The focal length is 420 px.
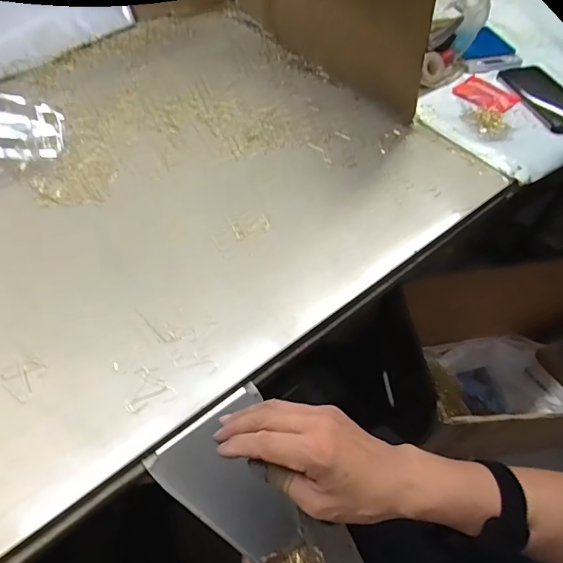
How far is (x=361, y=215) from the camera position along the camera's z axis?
1.766 feet

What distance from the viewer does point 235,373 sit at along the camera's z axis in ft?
1.336

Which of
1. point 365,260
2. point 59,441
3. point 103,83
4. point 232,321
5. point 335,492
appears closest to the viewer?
point 335,492

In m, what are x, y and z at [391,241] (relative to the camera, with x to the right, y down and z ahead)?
(0.133, -0.048, 0.507)

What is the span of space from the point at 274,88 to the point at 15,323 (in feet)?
1.718

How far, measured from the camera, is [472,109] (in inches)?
25.33

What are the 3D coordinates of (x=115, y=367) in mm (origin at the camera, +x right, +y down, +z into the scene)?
(-163, 84, 409)

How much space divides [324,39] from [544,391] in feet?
3.669

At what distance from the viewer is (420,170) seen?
584 millimetres

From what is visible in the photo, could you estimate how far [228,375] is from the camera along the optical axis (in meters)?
0.406

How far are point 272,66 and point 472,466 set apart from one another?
68.9 centimetres

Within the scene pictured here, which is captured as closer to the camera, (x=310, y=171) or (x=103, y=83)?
(x=310, y=171)

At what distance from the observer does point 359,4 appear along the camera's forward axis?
2.008ft

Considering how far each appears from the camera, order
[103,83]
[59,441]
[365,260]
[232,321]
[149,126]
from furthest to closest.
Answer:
[103,83], [149,126], [365,260], [232,321], [59,441]

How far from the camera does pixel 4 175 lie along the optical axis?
56.7cm

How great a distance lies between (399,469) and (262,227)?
1.022 feet

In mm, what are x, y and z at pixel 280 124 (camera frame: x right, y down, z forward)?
(-2, -241, 640)

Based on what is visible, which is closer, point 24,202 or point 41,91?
point 24,202

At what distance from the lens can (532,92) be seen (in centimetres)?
81.1

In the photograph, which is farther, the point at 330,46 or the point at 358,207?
the point at 330,46

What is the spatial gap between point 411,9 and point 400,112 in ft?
0.452

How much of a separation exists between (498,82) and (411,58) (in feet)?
0.822

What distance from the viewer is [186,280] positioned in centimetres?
46.9
